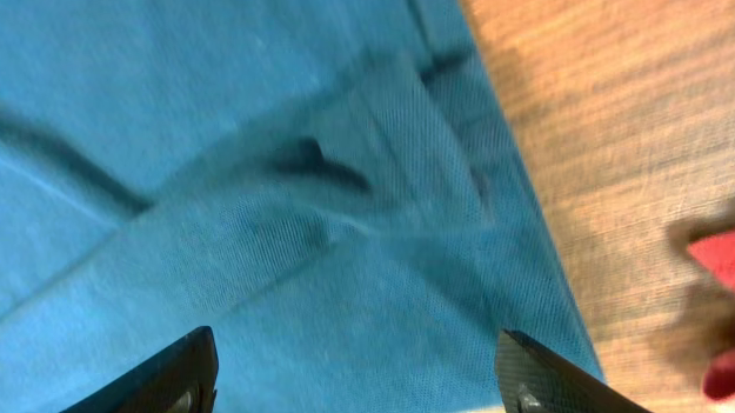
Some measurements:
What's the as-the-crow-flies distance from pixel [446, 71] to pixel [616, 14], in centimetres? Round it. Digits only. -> 5
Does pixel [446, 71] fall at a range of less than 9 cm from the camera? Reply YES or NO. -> NO
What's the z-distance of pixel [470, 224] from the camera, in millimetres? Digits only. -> 129
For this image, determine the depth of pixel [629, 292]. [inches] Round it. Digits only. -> 5
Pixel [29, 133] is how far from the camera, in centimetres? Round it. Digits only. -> 19
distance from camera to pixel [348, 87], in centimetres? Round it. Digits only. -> 13
